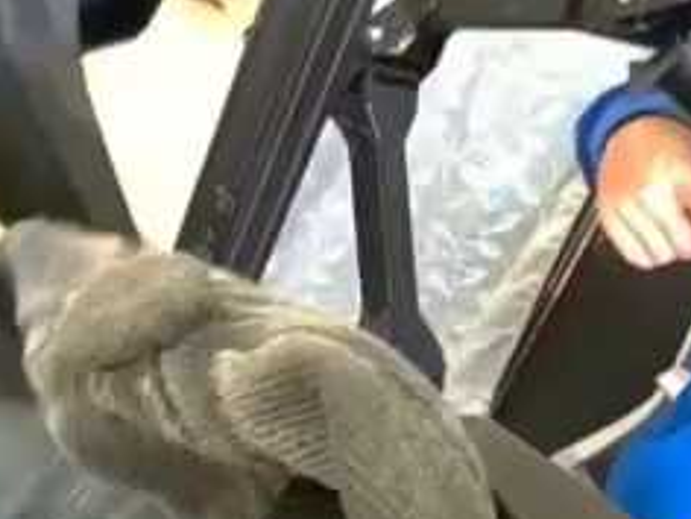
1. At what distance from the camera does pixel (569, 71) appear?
2.385 m
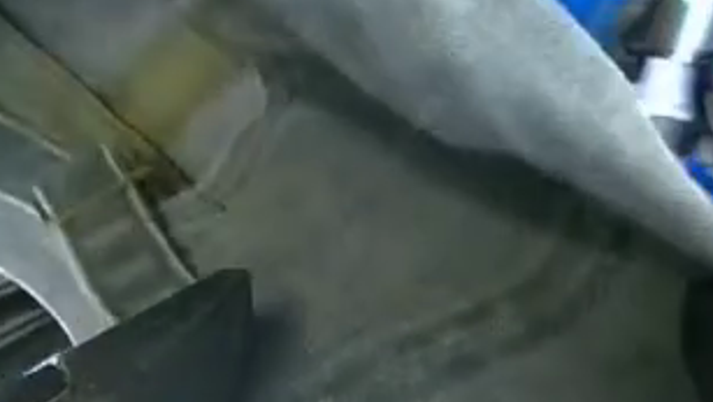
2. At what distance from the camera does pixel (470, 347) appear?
0.115 m
